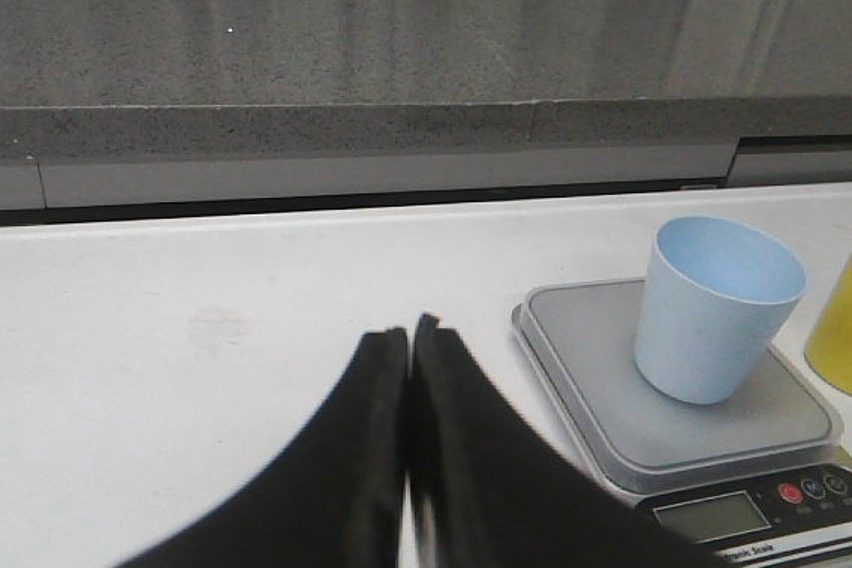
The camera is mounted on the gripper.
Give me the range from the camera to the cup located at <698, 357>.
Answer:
38 centimeters
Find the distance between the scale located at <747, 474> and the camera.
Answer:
38 centimeters
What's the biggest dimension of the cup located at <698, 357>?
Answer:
10 centimeters
